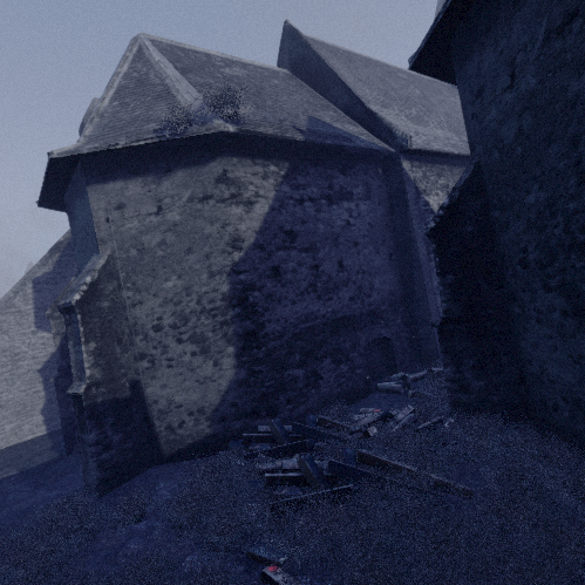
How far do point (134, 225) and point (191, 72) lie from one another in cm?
488

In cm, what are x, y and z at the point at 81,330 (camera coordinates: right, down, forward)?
(-445, 78, 773)

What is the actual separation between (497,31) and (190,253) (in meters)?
6.76

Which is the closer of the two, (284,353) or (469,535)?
(469,535)

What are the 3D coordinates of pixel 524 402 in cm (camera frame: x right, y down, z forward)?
(415, 197, 691)

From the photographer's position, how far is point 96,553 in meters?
5.74

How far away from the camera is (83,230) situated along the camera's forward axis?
9444 millimetres

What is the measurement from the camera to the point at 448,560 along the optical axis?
165 inches

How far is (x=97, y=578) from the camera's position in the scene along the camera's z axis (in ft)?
15.4

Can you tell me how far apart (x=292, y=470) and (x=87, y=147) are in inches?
305

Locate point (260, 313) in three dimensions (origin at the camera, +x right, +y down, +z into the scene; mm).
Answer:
(-743, 480, 8628)

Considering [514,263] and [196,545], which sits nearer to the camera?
[196,545]

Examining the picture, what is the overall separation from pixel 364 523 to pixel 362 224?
8.28 meters

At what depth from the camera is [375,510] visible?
5.13 meters

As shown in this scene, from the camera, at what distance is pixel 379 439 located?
729 cm

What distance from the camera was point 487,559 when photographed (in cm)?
404

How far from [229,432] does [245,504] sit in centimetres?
273

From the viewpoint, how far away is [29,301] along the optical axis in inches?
521

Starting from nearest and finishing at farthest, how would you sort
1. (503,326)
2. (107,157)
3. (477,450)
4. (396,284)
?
(477,450), (503,326), (107,157), (396,284)

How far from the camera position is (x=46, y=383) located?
1331 centimetres

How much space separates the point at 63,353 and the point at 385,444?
8.97m

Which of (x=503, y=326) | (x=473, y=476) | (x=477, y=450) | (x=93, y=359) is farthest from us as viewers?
(x=93, y=359)

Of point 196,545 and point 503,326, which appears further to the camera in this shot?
point 503,326
